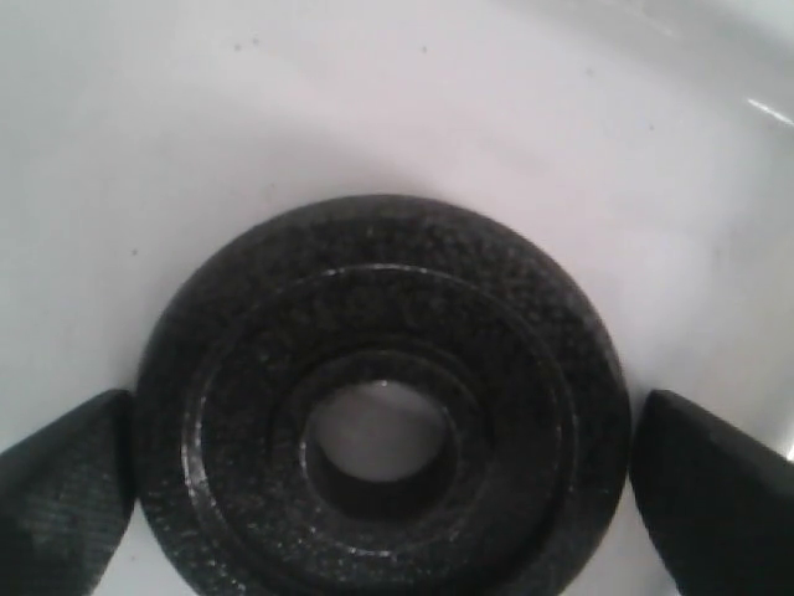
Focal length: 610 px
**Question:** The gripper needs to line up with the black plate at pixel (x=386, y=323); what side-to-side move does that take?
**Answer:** 0.1 centimetres left.

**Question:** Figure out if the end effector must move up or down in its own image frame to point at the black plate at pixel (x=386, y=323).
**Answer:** Up.

